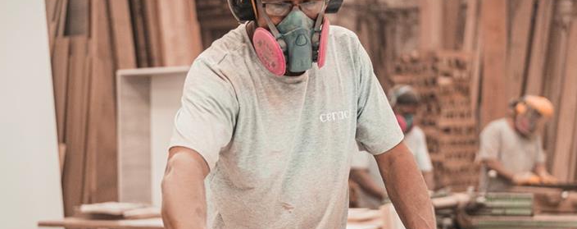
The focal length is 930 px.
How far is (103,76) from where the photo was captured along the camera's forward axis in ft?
18.9

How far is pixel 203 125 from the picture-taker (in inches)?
73.3

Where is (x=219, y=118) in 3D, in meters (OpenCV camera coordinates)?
(-0.14, 0.01, 1.90)

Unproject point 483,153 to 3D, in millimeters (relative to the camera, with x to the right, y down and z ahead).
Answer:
(1482, 298, 6998)

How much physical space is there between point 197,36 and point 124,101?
4.06ft

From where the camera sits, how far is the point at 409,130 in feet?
20.4

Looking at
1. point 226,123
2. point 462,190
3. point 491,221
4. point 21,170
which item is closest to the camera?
point 226,123

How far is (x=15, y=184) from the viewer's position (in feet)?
13.6

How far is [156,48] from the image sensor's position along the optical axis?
607 centimetres

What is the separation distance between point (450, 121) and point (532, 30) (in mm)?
1430

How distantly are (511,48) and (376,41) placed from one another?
1468mm

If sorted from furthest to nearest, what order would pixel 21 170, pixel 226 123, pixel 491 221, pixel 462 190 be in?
1. pixel 462 190
2. pixel 491 221
3. pixel 21 170
4. pixel 226 123

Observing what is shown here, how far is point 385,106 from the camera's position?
2.18 meters

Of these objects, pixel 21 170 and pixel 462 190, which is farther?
pixel 462 190

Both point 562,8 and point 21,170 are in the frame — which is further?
point 562,8

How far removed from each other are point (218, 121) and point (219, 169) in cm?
19

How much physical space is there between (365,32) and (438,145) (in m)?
1.77

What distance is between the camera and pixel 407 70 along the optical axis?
8.26 metres

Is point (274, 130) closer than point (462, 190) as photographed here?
Yes

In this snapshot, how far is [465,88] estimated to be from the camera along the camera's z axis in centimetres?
852

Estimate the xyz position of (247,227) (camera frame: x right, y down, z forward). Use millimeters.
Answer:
(-91, 250, 2048)

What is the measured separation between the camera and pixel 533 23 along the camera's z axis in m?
9.00

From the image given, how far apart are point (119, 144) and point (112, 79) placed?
1.98 feet
